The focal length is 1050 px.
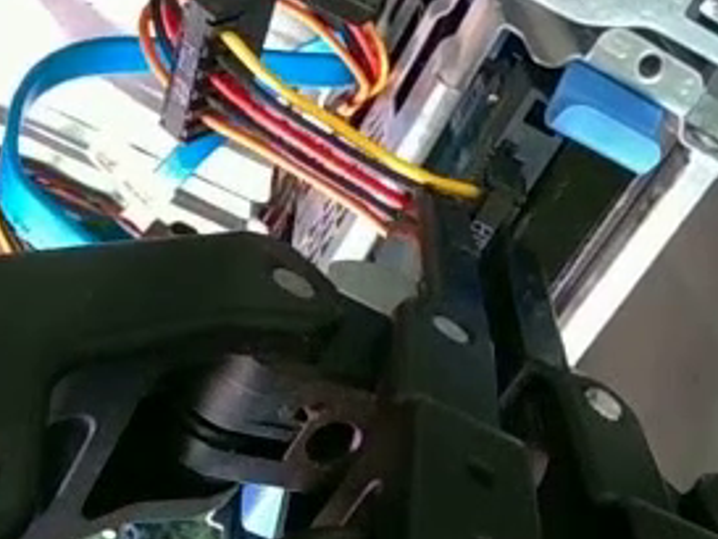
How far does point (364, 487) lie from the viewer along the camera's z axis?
0.10 meters

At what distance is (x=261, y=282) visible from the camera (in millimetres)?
114

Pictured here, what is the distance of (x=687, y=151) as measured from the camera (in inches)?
6.14

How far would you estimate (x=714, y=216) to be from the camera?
0.27m

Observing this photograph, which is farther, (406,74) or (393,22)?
(393,22)

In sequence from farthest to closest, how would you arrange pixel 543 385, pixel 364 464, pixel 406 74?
1. pixel 406 74
2. pixel 543 385
3. pixel 364 464

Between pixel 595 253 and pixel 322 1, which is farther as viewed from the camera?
pixel 595 253

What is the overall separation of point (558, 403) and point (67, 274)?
0.06 metres

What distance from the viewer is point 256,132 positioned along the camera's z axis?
6.20 inches

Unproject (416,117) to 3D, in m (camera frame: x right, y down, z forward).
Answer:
(0.009, -0.024, 0.165)

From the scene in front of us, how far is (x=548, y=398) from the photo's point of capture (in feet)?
0.41

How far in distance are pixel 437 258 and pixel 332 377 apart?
33mm

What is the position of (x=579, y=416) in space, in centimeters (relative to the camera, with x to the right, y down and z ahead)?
(2.6, 1.8, 12.2)

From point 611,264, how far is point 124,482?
3.48 inches

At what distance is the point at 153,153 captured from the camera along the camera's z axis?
0.27 m

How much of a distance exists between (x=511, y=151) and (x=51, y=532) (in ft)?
0.29

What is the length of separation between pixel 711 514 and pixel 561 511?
1.8cm

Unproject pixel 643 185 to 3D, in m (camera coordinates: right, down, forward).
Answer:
(0.044, -0.013, 0.161)

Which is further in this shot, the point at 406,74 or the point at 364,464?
the point at 406,74

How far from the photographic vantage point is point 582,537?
10.8 centimetres

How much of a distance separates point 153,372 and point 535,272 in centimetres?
7.3

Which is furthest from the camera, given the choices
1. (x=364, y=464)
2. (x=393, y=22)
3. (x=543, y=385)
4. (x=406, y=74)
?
(x=393, y=22)

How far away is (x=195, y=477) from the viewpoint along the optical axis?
0.375 feet
